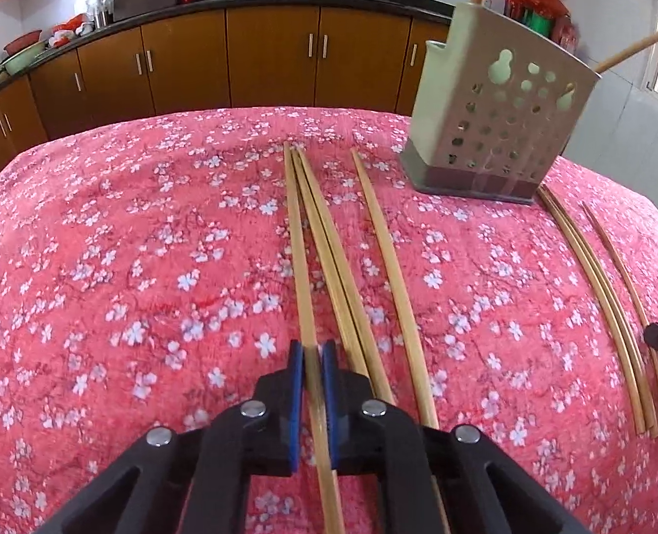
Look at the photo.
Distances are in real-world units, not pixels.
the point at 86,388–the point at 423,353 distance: 162 millimeters
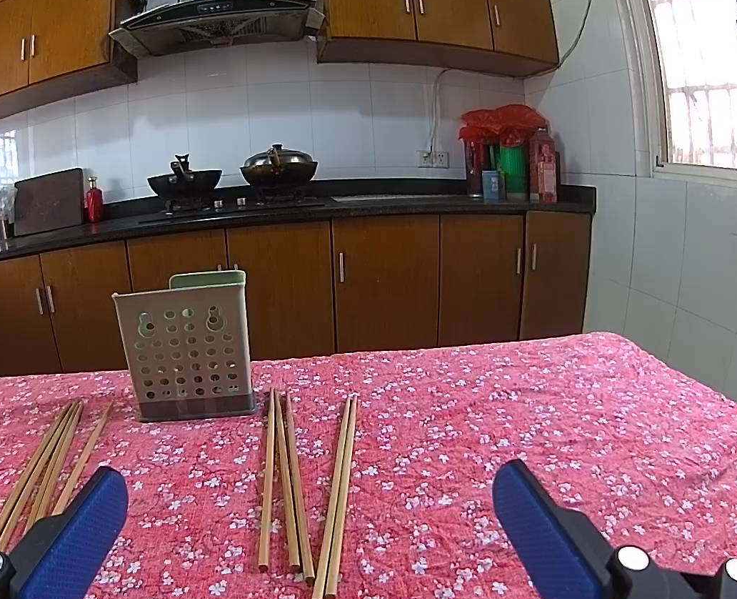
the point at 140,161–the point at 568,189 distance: 2055 millimeters
